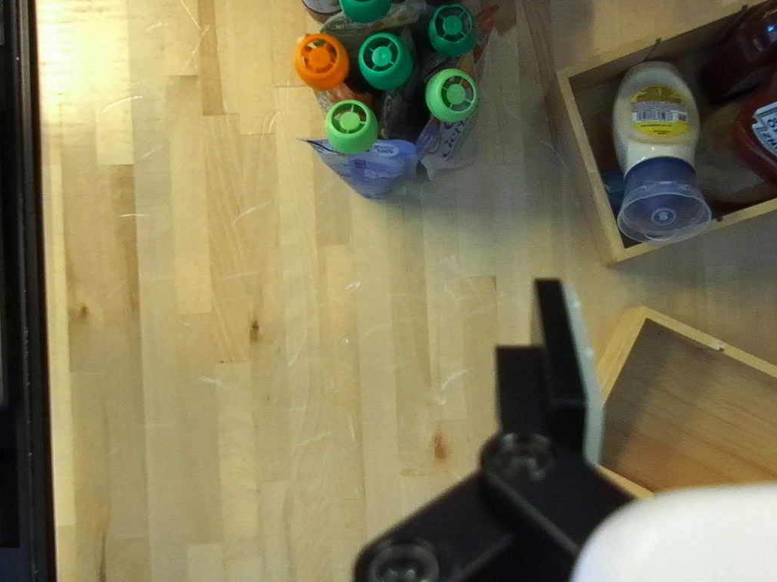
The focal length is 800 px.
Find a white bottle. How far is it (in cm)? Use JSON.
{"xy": [665, 216], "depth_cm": 54.8}
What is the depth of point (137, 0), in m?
0.634
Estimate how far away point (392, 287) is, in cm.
63.6
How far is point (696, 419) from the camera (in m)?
0.632
